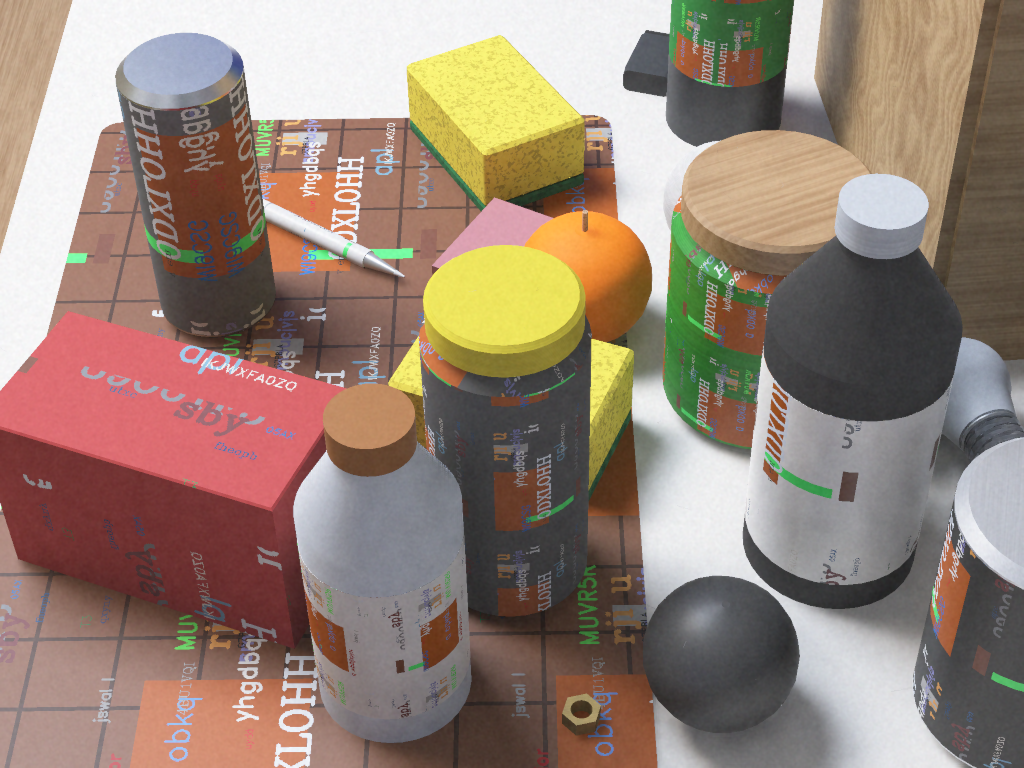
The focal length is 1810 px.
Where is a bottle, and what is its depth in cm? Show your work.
Pixel: (384, 571)
Opposite edges: (301, 568), (464, 557)
Span in pixels = sqrt((464 - 301)^2 + (568 - 557)^2) = 163 px
Actual span: about 5.6 cm
Distance = focal length * actual span / span in pixels = 1810 * 5.6 / 163 = 62.2 cm
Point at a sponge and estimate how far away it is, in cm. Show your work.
Pixel: (496, 123)
Opposite edges: (438, 55), (556, 193)
Span in pixels = sqrt((556 - 438)^2 + (193 - 55)^2) = 182 px
Actual span: about 9.5 cm
Distance = focal length * actual span / span in pixels = 1810 * 9.5 / 182 = 94.5 cm
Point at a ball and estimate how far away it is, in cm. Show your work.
Pixel: (721, 654)
Opposite edges: (643, 654), (799, 654)
Span in pixels = 799 - 643 = 156 px
Actual span: about 5.5 cm
Distance = focal length * actual span / span in pixels = 1810 * 5.5 / 156 = 63.8 cm
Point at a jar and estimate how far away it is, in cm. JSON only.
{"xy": [512, 419], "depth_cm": 62.5}
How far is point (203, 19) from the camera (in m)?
1.017
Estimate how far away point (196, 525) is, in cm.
66.7
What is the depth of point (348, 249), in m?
0.857
